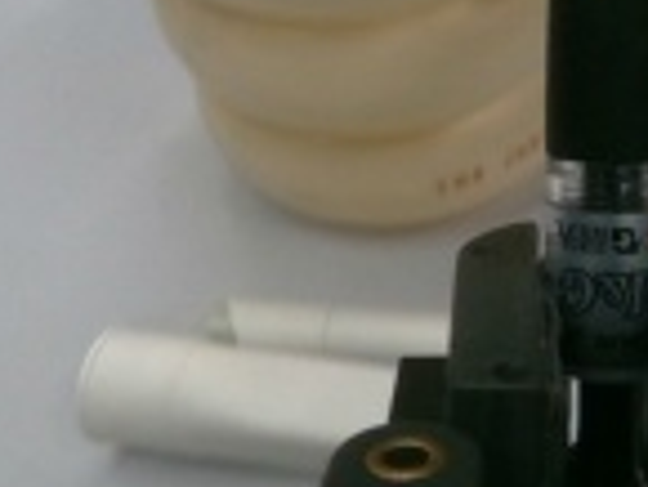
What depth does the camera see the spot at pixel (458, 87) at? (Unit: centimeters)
About 20.1 centimeters.
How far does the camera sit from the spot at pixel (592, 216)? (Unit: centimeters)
About 8.1 centimeters.
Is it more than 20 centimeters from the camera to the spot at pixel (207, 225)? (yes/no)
Yes.
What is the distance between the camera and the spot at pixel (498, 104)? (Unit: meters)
About 0.213 meters.
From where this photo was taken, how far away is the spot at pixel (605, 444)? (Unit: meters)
About 0.084 meters.
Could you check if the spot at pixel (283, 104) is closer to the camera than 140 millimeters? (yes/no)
No.
